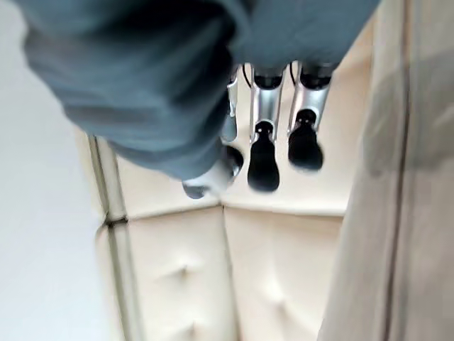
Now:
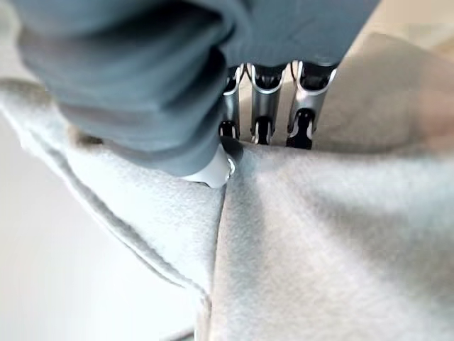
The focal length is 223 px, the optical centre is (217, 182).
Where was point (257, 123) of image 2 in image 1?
moved
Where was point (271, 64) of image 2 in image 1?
on the gripper
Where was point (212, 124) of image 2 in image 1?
on the gripper
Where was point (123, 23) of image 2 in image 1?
on the gripper
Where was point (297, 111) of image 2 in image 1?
on the gripper
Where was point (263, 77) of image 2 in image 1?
on the gripper
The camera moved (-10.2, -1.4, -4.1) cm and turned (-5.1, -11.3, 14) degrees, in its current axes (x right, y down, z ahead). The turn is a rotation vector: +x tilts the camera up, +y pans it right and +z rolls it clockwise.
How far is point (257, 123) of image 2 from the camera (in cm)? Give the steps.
In image 1: it moved, so can't triangulate
Depth by eye ~ 13.2 cm
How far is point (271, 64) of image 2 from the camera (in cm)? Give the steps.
In image 1: it moves with the camera, so can't triangulate
Depth by eye ~ 8.2 cm
